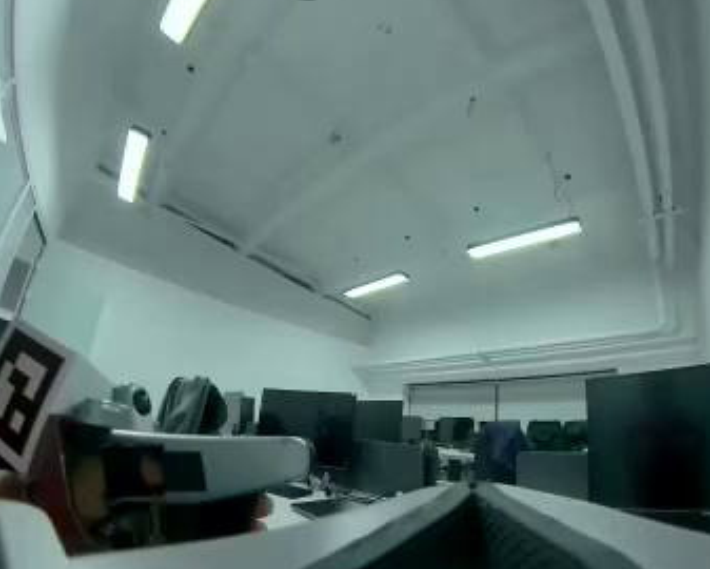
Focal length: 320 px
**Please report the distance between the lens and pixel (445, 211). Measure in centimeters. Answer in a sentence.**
Along the camera's viewing axis, pixel (445, 211) is 359.3 centimeters out.

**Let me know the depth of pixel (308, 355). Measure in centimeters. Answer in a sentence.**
The estimated depth of pixel (308, 355) from the camera is 539.6 centimeters.

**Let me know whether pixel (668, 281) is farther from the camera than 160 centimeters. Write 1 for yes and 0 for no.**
1

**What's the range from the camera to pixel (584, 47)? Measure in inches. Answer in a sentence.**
In this image, the depth of pixel (584, 47) is roughly 60.8 inches.

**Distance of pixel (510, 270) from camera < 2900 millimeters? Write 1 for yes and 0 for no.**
0

